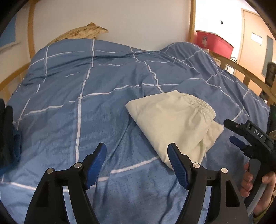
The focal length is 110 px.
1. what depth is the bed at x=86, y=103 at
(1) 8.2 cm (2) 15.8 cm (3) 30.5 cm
3
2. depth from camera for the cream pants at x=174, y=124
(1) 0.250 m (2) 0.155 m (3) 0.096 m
1
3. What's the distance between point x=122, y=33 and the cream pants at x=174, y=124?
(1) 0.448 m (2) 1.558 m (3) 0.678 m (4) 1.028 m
4
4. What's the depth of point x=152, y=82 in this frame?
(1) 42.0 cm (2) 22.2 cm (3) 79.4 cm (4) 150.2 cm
1
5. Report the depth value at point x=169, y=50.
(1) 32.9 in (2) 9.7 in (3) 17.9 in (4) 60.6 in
1
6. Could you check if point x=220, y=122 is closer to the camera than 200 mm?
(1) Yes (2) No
2
